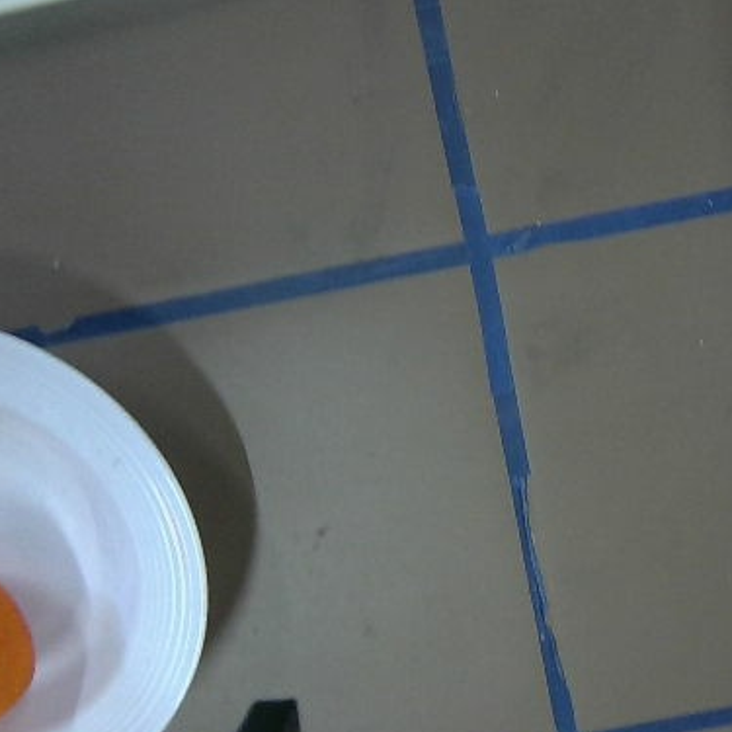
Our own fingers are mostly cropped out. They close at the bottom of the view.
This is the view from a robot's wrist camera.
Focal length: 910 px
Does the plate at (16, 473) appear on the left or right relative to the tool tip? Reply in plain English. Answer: The plate at (16, 473) lies to the gripper's left.
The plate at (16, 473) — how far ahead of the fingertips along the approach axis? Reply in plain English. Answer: To be level with the plate at (16, 473), the gripper must still advance 0.238 m.
